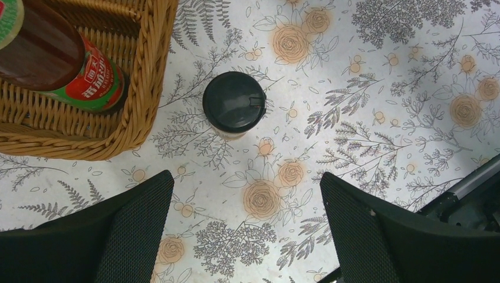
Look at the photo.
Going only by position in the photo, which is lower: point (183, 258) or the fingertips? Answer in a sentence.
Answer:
In the photo, point (183, 258) appears lower than the fingertips.
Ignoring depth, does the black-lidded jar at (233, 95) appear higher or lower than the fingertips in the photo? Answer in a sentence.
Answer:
The black-lidded jar at (233, 95) is higher in the photo.
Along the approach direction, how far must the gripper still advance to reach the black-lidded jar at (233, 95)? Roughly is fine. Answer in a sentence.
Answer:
Looking down the gripper's axis, the fingertips are behind the black-lidded jar at (233, 95) by 5 centimetres.
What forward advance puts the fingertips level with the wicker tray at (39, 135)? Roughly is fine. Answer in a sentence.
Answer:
Along the tool axis, the wicker tray at (39, 135) sits beyond the tool tip by 5 centimetres.
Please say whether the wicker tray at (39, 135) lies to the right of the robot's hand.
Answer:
nope
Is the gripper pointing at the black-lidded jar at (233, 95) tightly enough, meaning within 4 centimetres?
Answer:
yep
